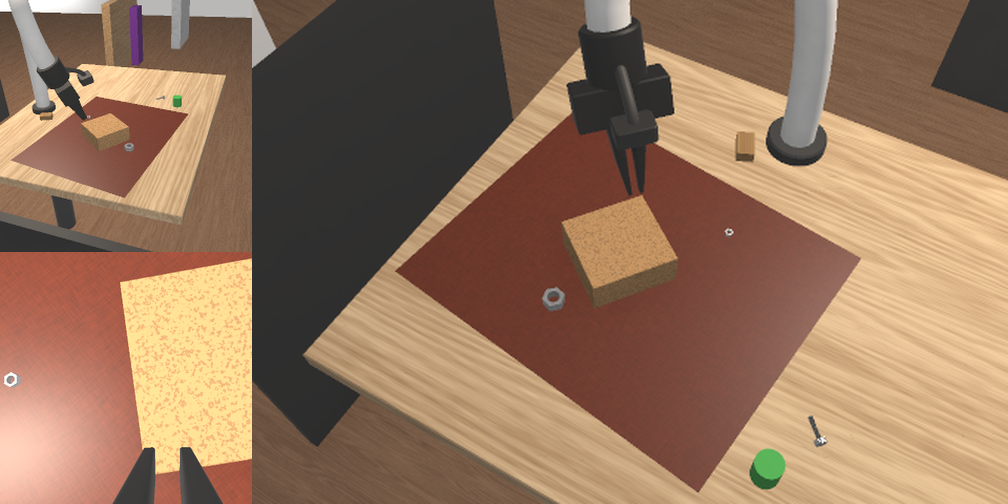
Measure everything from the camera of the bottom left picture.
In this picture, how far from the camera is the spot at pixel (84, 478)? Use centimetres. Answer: I'd say 19.8cm.
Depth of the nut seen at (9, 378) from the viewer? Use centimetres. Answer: Estimated at 21.9cm.
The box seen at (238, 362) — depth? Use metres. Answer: Its depth is about 0.138m.
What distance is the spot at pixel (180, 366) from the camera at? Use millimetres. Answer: Its depth is about 145mm.
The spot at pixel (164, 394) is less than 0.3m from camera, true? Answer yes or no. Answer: Yes
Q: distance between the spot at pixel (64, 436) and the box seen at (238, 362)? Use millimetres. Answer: Best guess: 136mm.
